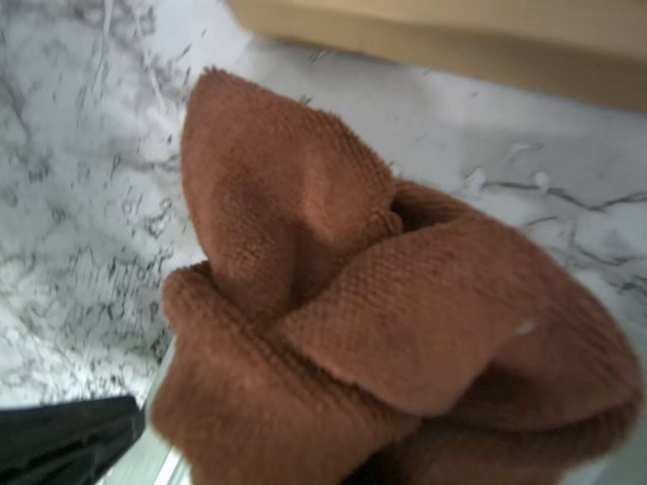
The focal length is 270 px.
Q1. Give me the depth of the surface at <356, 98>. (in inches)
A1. 3.8

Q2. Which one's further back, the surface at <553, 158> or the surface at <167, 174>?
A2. surface at <167, 174>

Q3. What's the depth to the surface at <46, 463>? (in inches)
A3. 3.1

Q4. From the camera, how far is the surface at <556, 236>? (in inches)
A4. 3.5

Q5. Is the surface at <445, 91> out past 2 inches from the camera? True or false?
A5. True.

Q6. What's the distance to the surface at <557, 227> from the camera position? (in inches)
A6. 3.5

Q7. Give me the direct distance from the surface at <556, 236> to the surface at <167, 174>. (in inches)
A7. 5.8

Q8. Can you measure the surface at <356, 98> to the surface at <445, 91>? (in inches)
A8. 1.2

